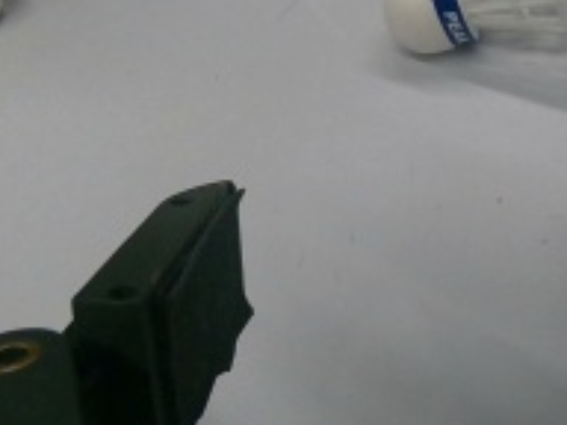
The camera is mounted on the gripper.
From the lens, the point at <544, 414> is about 112 mm away.
The point at <13, 231> and the point at <302, 293> are 89 mm apart.
The distance of the point at <237, 122> from the point at <509, 364> is about 104 mm.
In this photo, of the point at <13, 231> and the point at <302, 293>, the one closer to the camera is the point at <302, 293>.
Of the point at <509, 364> and the point at <237, 122>, the more distant from the viewpoint is the point at <237, 122>.
The camera is separated from the point at <98, 240> by 175 mm.
